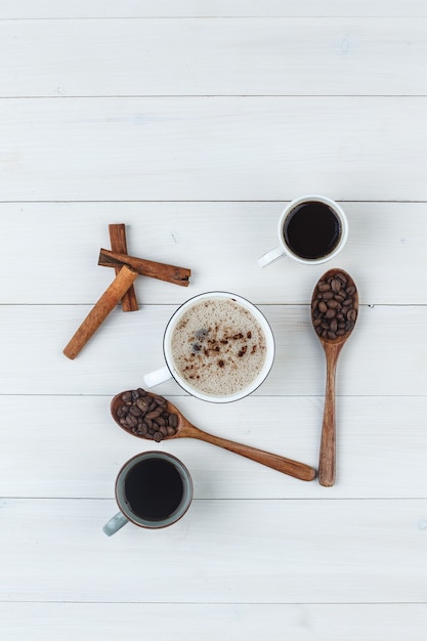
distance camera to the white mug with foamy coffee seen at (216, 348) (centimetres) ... 71
